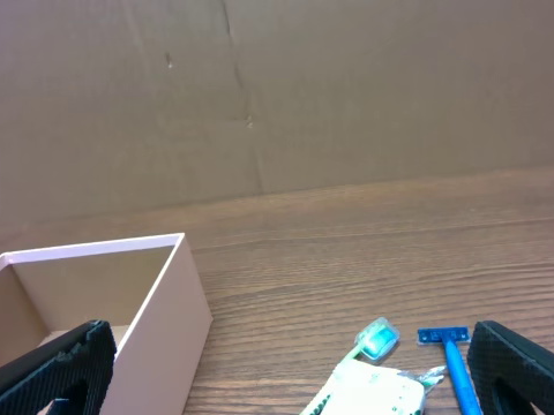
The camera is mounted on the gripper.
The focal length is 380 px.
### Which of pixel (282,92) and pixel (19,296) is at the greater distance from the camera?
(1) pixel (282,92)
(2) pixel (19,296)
(1) pixel (282,92)

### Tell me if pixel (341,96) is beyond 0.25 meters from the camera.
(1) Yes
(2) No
(1) Yes

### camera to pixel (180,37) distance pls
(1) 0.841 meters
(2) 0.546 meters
(2) 0.546 meters

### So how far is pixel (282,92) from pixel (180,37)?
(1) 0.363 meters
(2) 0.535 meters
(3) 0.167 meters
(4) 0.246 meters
(3) 0.167 meters

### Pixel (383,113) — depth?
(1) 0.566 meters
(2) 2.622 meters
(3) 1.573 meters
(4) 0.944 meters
(1) 0.566 meters

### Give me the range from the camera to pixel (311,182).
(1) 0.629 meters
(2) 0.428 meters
(1) 0.629 meters

